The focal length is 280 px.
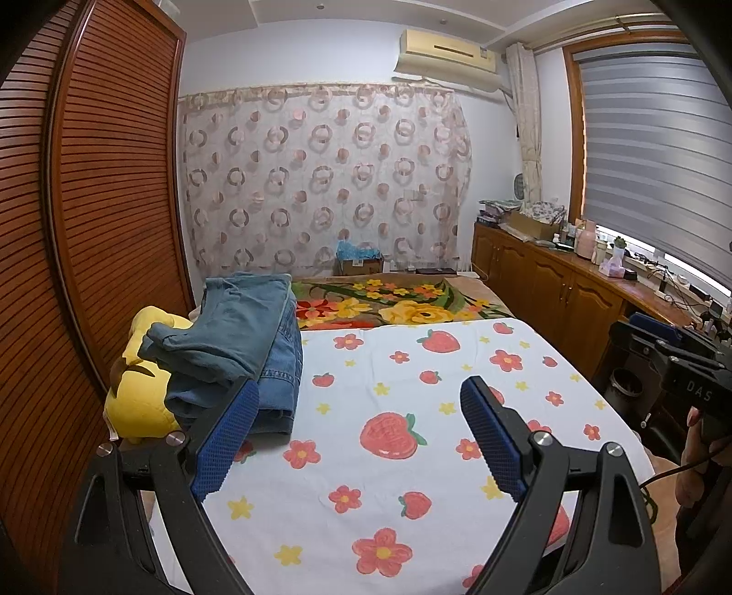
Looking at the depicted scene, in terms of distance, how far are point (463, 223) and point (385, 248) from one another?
0.708 metres

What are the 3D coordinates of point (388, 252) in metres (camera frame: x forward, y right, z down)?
(2.238, 0.228, -0.446)

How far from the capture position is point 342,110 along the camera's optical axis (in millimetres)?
1737

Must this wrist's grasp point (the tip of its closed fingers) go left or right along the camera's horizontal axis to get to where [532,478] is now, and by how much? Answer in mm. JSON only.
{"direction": "right", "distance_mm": 47}

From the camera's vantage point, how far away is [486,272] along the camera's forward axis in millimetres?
2161

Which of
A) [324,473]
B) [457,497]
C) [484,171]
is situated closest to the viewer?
[457,497]

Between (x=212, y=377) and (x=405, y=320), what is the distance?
3.287 feet

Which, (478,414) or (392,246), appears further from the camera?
(392,246)

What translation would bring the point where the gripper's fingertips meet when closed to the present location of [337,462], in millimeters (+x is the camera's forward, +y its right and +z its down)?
(162, -25, 143)

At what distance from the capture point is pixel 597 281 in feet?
3.545

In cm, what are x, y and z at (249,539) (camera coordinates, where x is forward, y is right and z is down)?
(19.3, -10.8, 22.6)

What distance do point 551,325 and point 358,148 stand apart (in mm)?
1801

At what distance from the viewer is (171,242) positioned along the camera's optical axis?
1040 mm

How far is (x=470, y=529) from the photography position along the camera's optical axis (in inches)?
8.10

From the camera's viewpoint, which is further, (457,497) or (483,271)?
(483,271)

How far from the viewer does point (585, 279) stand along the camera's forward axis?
1165mm

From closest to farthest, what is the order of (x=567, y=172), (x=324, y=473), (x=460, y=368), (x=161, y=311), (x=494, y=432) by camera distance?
(x=494, y=432) → (x=324, y=473) → (x=460, y=368) → (x=161, y=311) → (x=567, y=172)

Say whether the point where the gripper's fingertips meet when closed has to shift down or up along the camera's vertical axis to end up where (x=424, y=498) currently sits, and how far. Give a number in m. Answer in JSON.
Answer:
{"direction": "down", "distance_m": 0.167}

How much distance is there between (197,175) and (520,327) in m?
2.256

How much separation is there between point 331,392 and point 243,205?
1963mm

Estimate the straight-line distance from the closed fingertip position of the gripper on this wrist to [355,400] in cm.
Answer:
27.5

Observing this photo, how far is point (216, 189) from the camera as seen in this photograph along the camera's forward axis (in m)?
1.831

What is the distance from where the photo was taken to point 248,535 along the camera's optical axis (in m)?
0.197

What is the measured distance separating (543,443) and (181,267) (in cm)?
142.7

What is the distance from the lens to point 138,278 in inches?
31.17

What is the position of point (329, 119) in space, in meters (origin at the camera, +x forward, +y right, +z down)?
(1.757, -0.224, -1.390)

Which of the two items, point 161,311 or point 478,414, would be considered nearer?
point 478,414
